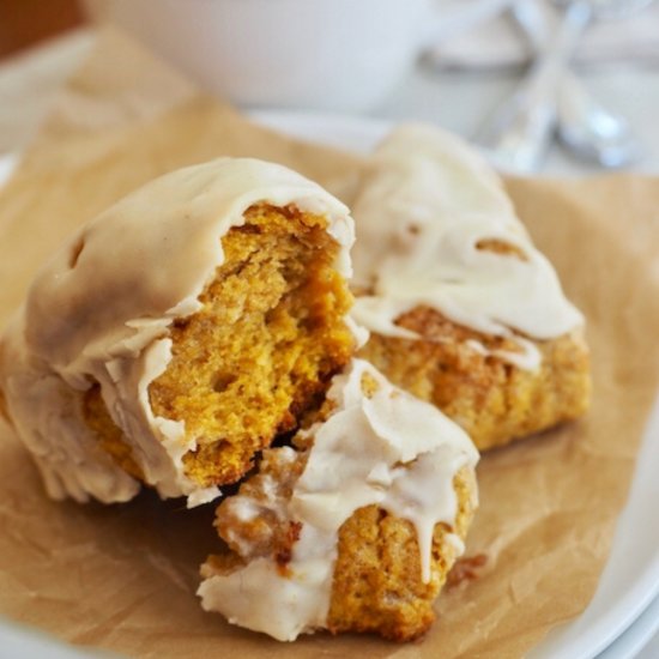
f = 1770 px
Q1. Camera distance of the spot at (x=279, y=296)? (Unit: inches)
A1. About 15 inches

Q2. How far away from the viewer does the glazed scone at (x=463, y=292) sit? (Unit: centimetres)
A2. About 43 centimetres

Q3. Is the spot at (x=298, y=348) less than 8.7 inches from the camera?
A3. No

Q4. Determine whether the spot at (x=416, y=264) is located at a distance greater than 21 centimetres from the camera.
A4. Yes

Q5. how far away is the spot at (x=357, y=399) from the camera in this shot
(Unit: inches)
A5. About 15 inches

